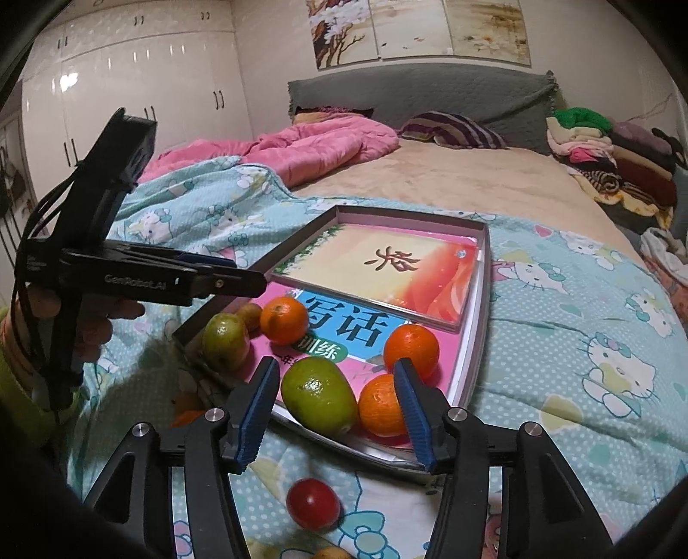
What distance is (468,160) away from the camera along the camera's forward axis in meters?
0.810

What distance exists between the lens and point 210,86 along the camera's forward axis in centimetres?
183.4

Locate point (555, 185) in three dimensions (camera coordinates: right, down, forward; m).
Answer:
(0.661, -0.333, 0.555)

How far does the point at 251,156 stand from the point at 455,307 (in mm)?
635

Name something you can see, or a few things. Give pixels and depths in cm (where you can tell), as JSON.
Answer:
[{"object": "red round fruit", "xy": [312, 503], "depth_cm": 10.0}, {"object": "shallow cardboard box", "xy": [481, 275]}]

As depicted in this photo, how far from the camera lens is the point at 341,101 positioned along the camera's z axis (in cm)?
172.9

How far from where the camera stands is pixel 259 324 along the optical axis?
232mm

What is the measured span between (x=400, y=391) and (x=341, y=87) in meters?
2.319

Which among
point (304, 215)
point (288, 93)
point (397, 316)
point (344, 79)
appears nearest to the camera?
point (397, 316)

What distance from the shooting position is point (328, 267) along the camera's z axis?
29.0 centimetres

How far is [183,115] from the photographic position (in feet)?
5.744

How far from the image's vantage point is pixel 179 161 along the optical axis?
814 mm

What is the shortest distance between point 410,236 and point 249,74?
3064 millimetres

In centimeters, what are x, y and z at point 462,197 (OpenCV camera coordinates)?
(25.4, -20.0, 47.6)

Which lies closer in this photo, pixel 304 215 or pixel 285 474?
pixel 285 474

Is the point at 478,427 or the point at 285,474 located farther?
the point at 285,474

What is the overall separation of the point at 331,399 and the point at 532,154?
1.700m

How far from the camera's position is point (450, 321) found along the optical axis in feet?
0.664
